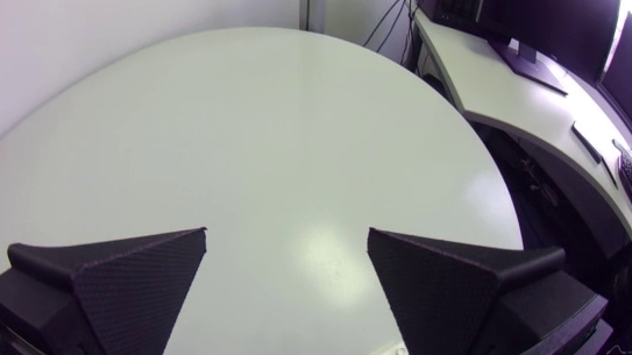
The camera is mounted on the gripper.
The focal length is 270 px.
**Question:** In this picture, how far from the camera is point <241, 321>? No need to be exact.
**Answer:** Close to 0.22 meters.

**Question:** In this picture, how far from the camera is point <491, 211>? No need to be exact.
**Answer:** Close to 0.31 meters.

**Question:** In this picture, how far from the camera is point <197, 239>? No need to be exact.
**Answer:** Close to 0.10 meters.

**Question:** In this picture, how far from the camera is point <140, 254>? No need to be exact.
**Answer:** Close to 0.06 meters.

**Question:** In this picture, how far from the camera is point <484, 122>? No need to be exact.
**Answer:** Close to 0.45 meters.

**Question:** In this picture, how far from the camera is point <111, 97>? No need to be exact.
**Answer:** Close to 0.40 meters.

